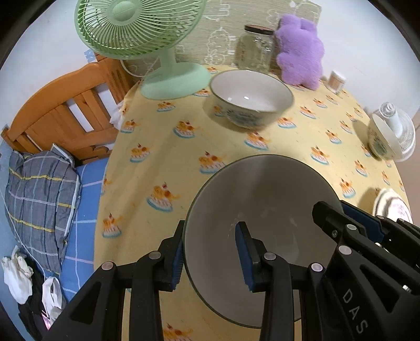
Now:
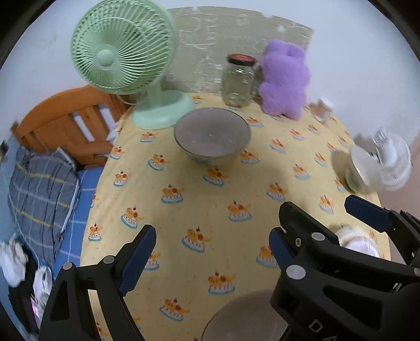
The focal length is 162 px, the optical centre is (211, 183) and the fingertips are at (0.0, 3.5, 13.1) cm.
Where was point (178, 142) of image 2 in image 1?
[220, 98]
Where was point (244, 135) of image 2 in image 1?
[285, 95]
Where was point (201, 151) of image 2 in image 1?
[249, 107]
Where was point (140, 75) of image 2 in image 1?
[162, 29]
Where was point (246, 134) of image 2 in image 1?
[286, 94]
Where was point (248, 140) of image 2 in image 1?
[292, 100]
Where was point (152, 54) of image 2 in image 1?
[180, 3]
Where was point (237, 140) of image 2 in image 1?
[280, 99]
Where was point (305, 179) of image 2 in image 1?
[339, 144]
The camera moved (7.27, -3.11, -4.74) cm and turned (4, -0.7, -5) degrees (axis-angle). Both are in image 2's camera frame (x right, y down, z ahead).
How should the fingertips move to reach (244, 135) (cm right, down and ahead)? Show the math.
Match in image 1: (285, 95)
Lens distortion: too large to triangulate
Estimated depth ≈ 25.8 cm
Right of the camera ≈ 5.5 cm
Down from the camera ≈ -8.0 cm
Offset = (right, down, depth) - fingertips = (5.5, -8.0, 25.8) - (0.0, 3.5, 13.1) = (5.5, -11.5, 12.7) cm
Between the fingers? no
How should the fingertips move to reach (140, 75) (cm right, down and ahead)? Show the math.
Match in image 1: (162, 29)
Lens distortion: too large to triangulate
Estimated depth ≈ 20.8 cm
Right of the camera ≈ -12.1 cm
Down from the camera ≈ -18.2 cm
Offset = (right, down, depth) - fingertips = (-12.1, -18.2, 20.8) - (0.0, 3.5, 13.1) = (-12.1, -21.7, 7.7) cm
Between the fingers? no
